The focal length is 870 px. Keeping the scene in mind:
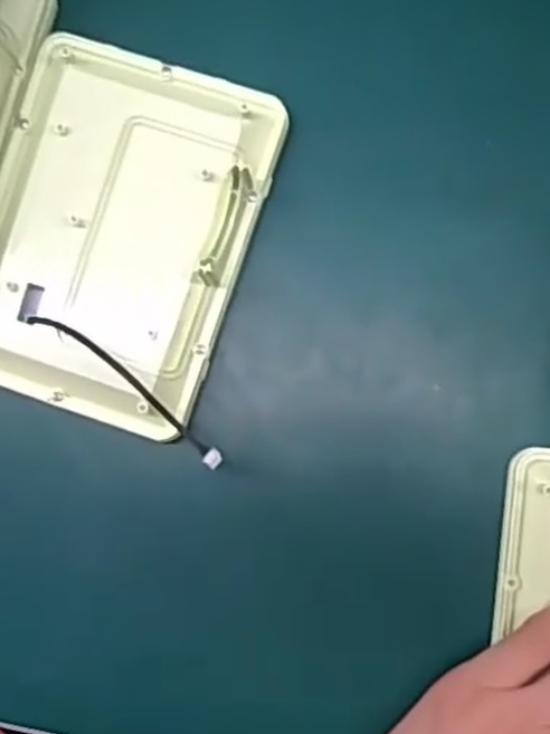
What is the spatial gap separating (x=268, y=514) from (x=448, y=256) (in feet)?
0.389

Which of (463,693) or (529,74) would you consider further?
(529,74)

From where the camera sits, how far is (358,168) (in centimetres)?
33.9

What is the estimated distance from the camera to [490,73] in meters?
0.349

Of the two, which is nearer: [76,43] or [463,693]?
[463,693]

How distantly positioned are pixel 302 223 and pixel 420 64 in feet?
0.251

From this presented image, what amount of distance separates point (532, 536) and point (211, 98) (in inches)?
7.79

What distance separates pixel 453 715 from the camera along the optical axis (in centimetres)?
29.4

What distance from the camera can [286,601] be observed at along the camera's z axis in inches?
12.91

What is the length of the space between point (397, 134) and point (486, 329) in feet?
0.266

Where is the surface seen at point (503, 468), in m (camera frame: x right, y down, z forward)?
(0.085, 0.038, 0.326)

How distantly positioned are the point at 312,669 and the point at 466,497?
8.7cm

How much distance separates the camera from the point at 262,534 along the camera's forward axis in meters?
0.331

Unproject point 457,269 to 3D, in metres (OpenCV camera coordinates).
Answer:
(0.068, -0.036, 0.334)

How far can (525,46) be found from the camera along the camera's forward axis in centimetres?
35.2

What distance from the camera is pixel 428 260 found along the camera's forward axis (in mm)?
334

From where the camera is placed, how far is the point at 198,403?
1.095 feet

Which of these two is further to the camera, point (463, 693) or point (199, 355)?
point (199, 355)

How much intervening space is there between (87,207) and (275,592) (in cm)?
16.2

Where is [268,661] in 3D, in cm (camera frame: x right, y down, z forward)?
(-0.2, 11.2, 32.3)

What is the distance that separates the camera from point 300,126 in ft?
1.116
